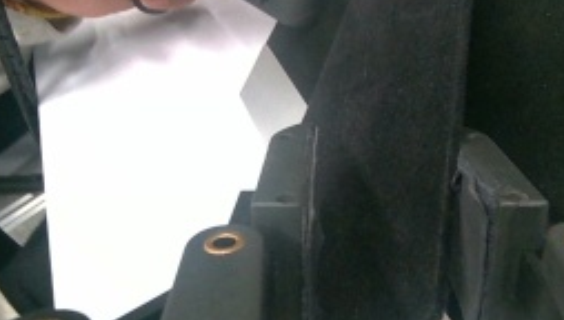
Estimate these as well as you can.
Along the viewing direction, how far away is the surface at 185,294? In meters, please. It's 0.060 metres away.
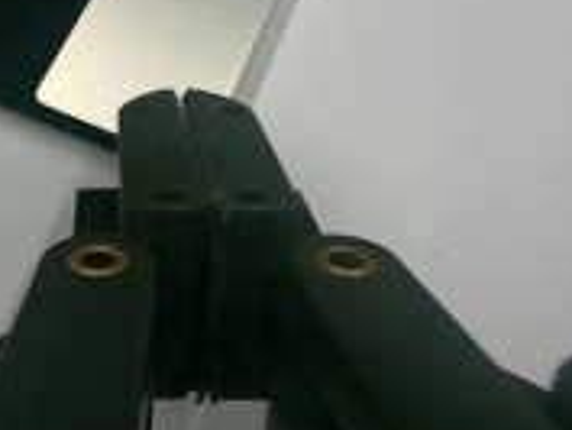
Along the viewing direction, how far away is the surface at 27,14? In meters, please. It's 0.117 metres away.
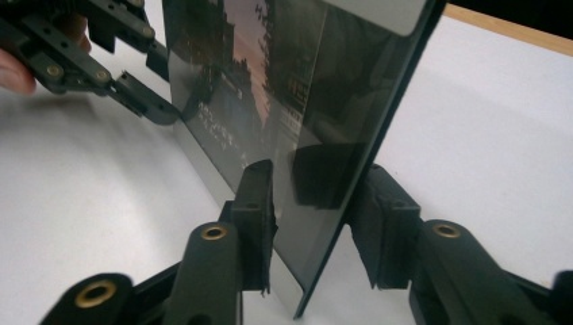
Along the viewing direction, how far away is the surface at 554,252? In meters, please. It's 0.157 metres away.
